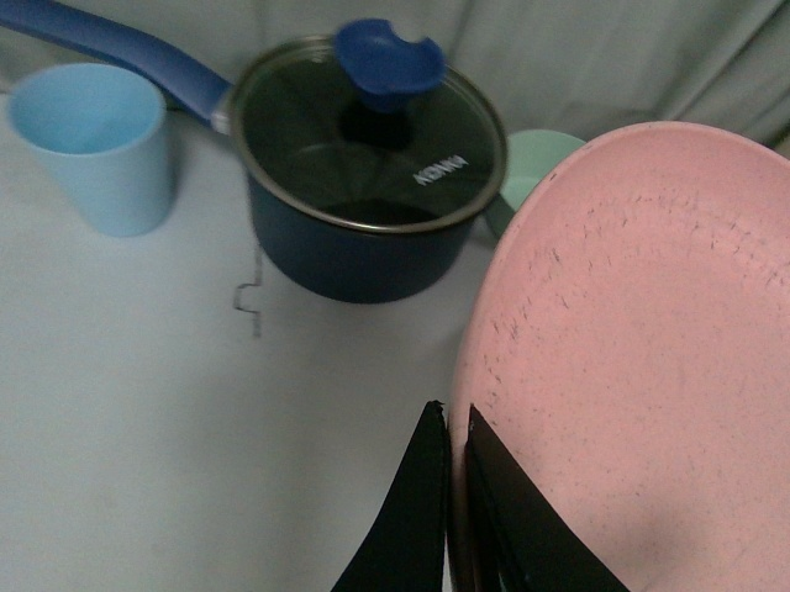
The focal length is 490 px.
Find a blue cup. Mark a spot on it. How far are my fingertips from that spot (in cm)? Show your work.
Where the fingertips would meet: pixel (437, 406), depth ≈ 10.2 cm
Blue cup: pixel (93, 141), depth ≈ 30.6 cm
Ahead = object depth - fingertip depth = 30.6 - 10.2 = 20.4 cm
Right of the fingertips ≈ -19.8 cm
Down from the fingertips ≈ -12.3 cm
Total distance = sqrt(ahead^2 + right^2 + down^2) = sqrt(20.4^2 + (-19.8)^2 + (-12.3)^2) = 31.0 cm
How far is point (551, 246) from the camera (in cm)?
14.2
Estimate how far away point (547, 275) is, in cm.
13.9
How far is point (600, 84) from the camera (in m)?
0.39
